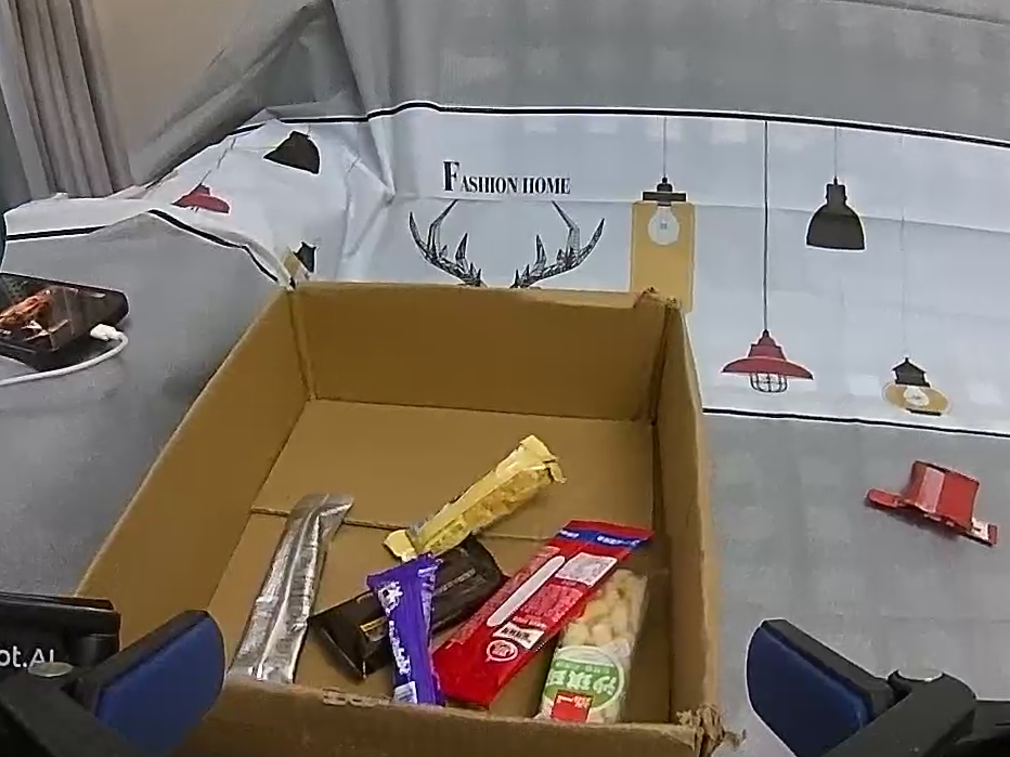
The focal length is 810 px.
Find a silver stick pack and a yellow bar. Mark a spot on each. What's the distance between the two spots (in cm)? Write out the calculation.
Silver stick pack: pixel (287, 588), depth ≈ 46.0 cm
Yellow bar: pixel (493, 501), depth ≈ 48.7 cm
Gap across the image ≈ 13.0 cm
Depth gap = 48.7 - 46.0 = 2.7 cm
Total distance = √(gap across the image² + depth gap²) = √(13.0² + 2.7²) = 13.3 cm
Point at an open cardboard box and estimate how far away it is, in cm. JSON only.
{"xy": [695, 464], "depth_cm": 40.6}
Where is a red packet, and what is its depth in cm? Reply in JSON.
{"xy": [538, 616], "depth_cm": 41.0}
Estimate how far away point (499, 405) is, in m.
0.609
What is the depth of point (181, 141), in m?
0.798
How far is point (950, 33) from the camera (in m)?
0.628
